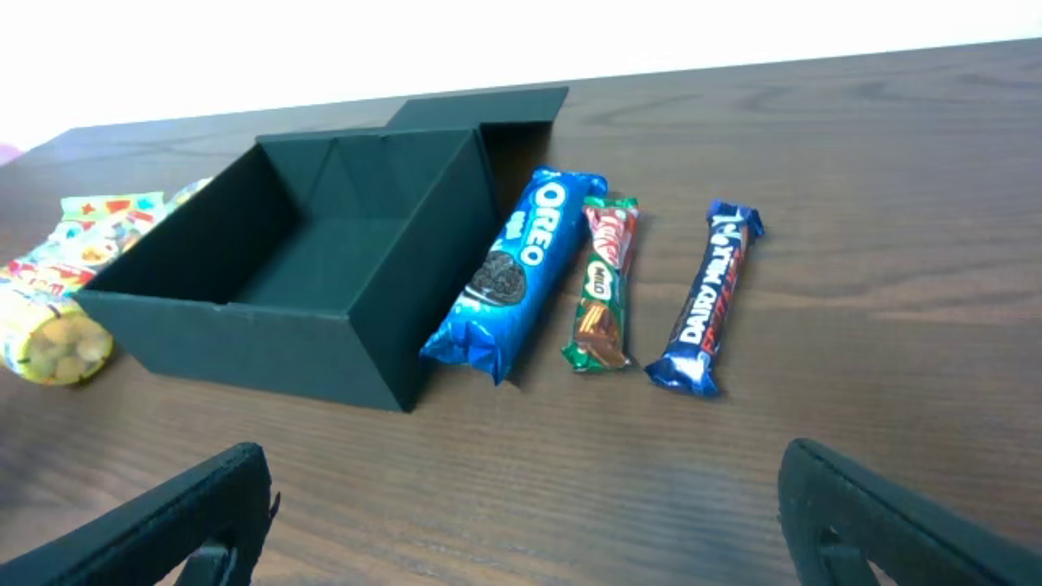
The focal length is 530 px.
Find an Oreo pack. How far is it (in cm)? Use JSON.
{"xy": [479, 336], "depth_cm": 27.3}
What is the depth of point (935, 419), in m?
0.232
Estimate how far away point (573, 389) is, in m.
0.283
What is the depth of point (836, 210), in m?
0.344
